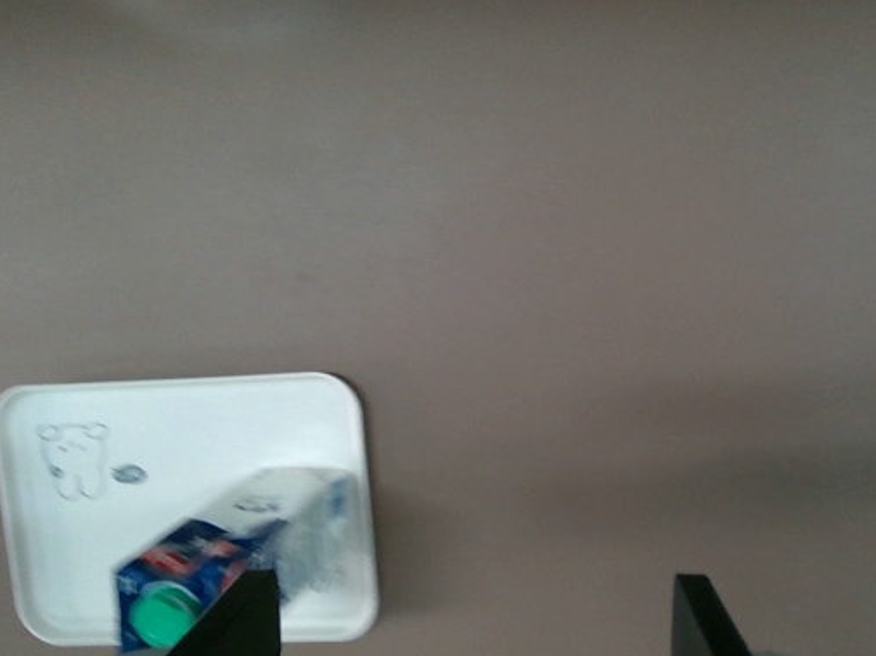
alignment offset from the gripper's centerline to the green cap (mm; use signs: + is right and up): -176, -100
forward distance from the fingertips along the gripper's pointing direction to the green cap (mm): 175
